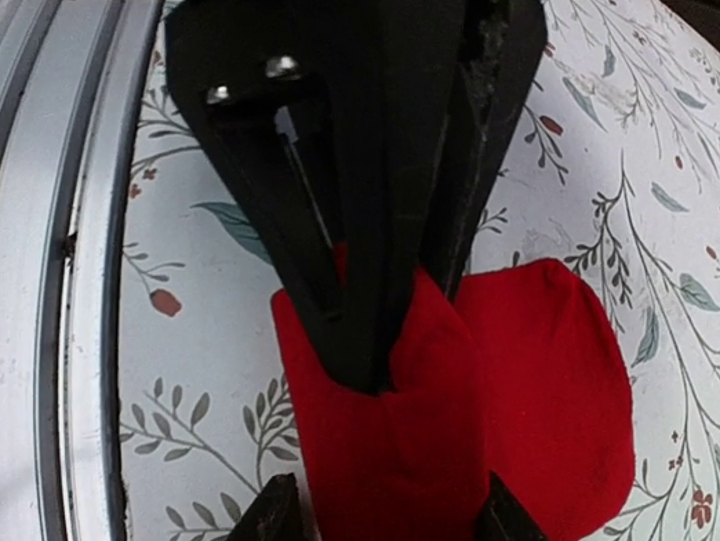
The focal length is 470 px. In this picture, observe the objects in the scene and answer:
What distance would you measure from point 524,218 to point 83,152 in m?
0.143

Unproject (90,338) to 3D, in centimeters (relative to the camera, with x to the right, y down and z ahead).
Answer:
(-6.8, 1.8, 10.5)

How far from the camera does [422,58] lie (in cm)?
5.9

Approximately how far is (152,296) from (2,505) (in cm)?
6.9

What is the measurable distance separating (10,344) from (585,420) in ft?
0.524

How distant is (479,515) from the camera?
0.255ft

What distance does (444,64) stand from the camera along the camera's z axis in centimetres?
6.3

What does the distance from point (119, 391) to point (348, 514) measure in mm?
62

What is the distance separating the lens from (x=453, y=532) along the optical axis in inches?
3.05

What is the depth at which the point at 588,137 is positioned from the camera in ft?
0.585

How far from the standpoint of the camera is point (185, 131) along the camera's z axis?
0.132 metres

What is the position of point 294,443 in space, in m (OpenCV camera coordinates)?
(-0.016, 0.042, 0.109)

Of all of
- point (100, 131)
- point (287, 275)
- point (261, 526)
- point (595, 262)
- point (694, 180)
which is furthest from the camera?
point (694, 180)

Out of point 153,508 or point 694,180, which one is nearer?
point 153,508

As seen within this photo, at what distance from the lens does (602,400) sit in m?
0.124

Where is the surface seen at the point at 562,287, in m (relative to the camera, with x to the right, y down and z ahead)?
(0.060, 0.005, 0.131)

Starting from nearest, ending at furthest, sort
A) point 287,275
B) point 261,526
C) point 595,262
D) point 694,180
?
point 261,526 → point 287,275 → point 595,262 → point 694,180

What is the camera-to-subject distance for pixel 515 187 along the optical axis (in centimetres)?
15.6

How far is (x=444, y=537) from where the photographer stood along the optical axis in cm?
7.8

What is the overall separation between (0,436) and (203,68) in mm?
100

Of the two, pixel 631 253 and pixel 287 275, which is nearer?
pixel 287 275

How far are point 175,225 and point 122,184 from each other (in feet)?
0.071

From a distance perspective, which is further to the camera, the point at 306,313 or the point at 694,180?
the point at 694,180
